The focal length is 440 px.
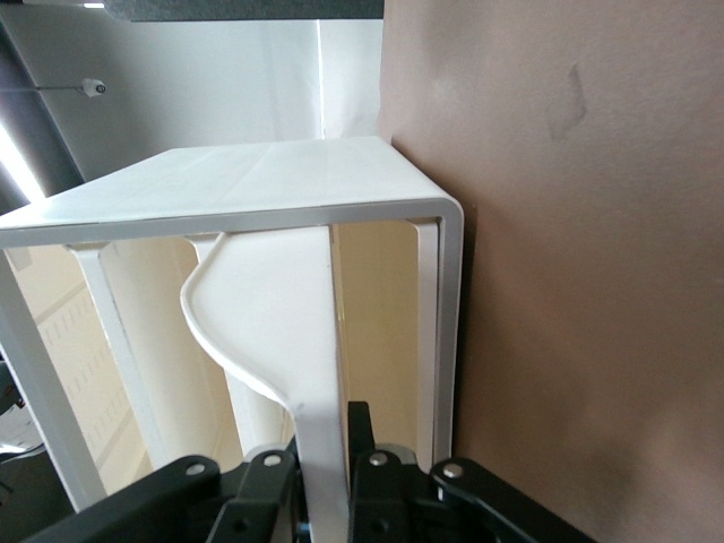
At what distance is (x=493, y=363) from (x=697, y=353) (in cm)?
14.3

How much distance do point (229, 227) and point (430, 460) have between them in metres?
0.233

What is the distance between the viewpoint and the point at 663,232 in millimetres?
114

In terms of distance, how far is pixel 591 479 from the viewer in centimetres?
15.2

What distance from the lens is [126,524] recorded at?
91mm

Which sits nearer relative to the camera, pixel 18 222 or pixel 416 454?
pixel 18 222

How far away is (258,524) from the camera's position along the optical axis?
0.086 m

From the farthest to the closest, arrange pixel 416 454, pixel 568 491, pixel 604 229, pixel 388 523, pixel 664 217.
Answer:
1. pixel 416 454
2. pixel 568 491
3. pixel 604 229
4. pixel 664 217
5. pixel 388 523

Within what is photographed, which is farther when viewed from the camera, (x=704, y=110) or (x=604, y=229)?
(x=604, y=229)

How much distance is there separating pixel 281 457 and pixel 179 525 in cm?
2.8

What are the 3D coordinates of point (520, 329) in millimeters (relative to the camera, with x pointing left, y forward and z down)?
(-73, 206, 25)

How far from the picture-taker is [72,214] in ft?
0.874

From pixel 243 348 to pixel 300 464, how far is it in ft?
0.135

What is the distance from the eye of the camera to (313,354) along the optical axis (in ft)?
0.448

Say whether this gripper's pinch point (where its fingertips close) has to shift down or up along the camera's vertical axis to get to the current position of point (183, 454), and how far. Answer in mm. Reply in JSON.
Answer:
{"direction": "down", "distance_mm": 83}

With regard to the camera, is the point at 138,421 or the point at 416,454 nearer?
the point at 138,421

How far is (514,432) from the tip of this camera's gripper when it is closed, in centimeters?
10.3

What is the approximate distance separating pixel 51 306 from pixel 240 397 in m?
0.154

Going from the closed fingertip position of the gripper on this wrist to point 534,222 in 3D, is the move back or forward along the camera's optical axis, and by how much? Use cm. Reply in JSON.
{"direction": "forward", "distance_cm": 2.3}

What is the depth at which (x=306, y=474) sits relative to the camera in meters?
0.122

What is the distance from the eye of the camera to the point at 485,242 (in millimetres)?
248

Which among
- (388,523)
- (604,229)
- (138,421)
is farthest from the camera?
(138,421)

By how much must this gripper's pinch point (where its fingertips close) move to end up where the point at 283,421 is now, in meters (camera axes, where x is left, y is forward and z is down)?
(0.049, 0.152, 0.042)

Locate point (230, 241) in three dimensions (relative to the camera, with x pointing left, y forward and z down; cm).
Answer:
(7.5, 24.3, -1.9)

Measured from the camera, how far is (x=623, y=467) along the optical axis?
0.134 meters

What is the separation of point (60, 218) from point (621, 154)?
0.289 m

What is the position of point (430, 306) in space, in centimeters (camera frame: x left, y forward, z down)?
(-4.3, 29.0, 2.0)
